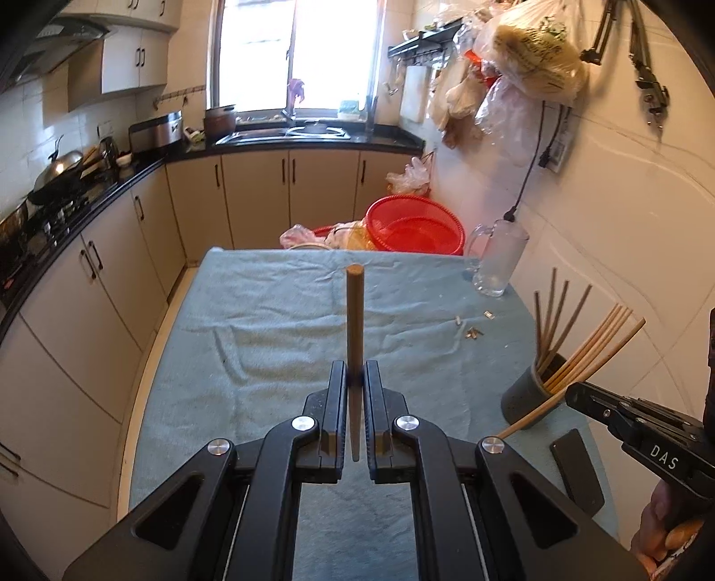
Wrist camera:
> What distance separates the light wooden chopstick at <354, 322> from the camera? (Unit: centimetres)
11 cm.
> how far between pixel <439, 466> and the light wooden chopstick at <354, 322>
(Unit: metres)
0.06 m.
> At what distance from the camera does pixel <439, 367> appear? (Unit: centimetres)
40 cm.
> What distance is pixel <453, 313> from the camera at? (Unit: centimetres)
50 cm.
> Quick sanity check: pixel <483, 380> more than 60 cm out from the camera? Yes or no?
No.
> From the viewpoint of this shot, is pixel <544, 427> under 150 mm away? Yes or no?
No.
